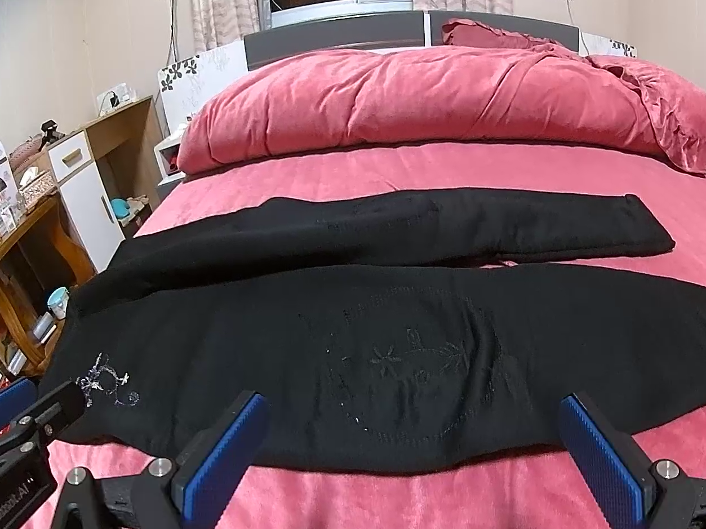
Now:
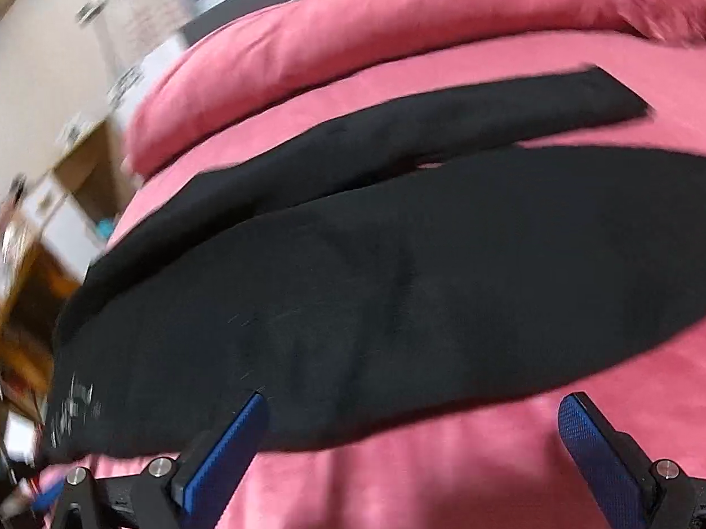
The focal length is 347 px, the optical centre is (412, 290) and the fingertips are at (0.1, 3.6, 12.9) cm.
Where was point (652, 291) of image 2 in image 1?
[659, 388]
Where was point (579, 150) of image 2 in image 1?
[617, 272]
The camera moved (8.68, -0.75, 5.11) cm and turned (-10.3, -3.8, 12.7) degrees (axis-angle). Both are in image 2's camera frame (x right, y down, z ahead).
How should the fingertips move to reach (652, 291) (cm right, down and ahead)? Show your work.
Match in image 1: (659, 388)
Lens distortion: too large to triangulate
Estimated depth: about 16.3 cm
Right of the camera: about 13.6 cm
Down from the camera: about 0.0 cm
Offset = (right, down, depth) - fingertips = (13.6, 0.0, 16.3) - (0.1, 3.6, 12.9) = (13.5, -3.6, 3.4) cm
Between the fingers? no
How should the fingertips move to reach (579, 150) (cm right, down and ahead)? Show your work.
Match in image 1: (617, 272)
Lens distortion: too large to triangulate
Estimated depth: about 24.0 cm
Right of the camera: about 13.4 cm
Down from the camera: about -11.4 cm
Offset = (right, down, depth) - fingertips = (13.4, -11.4, 24.0) - (0.1, 3.6, 12.9) = (13.3, -15.0, 11.1) cm
Between the fingers? no
